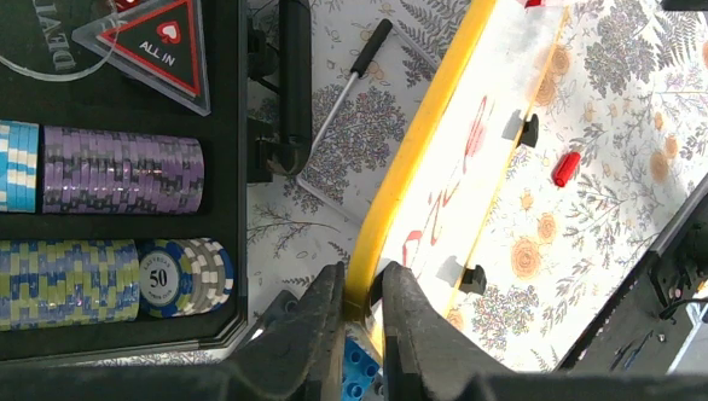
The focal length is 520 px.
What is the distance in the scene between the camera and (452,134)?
0.162 metres

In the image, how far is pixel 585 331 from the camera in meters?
0.510

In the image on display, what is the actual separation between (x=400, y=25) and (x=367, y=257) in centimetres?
33.1

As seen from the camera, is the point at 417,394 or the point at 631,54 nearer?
the point at 417,394

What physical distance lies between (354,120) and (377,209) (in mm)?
268

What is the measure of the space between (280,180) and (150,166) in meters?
0.114

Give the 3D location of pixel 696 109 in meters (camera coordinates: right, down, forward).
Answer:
(0.449, -0.120, 0.659)

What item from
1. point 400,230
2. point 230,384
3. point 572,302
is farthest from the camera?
point 572,302

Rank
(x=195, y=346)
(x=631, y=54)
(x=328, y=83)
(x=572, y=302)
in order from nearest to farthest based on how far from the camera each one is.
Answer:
(x=195, y=346), (x=328, y=83), (x=572, y=302), (x=631, y=54)

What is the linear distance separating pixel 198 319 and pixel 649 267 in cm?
50.8

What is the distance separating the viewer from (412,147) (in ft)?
0.429

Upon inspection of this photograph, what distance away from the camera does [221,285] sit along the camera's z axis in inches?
10.58

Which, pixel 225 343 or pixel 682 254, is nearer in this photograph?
pixel 225 343

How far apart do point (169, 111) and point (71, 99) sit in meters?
0.045

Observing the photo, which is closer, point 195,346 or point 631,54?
point 195,346

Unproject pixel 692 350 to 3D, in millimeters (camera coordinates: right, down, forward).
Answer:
(416, 185, 610)

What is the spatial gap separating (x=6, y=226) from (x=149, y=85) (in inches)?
3.64

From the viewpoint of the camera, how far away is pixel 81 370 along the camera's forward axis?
3.4 cm

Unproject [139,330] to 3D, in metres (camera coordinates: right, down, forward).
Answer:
(-0.104, 0.063, 0.255)

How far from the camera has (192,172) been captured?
0.261 m

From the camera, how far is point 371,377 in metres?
0.344

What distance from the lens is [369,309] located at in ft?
0.420

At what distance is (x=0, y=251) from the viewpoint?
220mm
